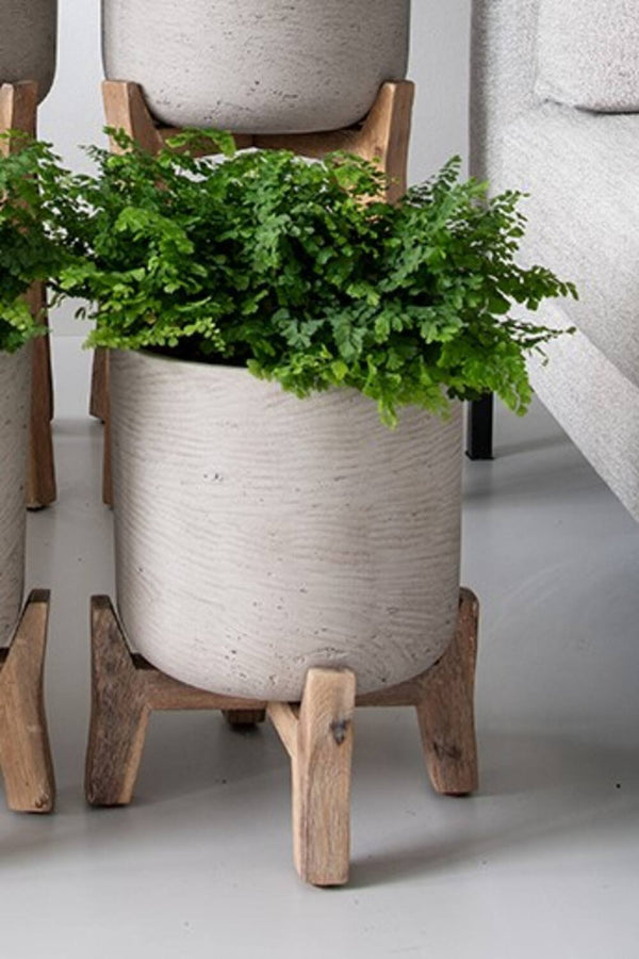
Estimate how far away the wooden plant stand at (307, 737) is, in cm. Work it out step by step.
Edge pixels: (87, 742), (477, 744)
Real span ≈ 32.1 cm
Span in the image = sqrt((477 - 87)^2 + (744 - 742)^2) = 390 px
Focal length ≈ 2900 px
Distance from the camera = focal length * real span / span in the image = 2900 * 32.1 / 390 = 238.7 cm
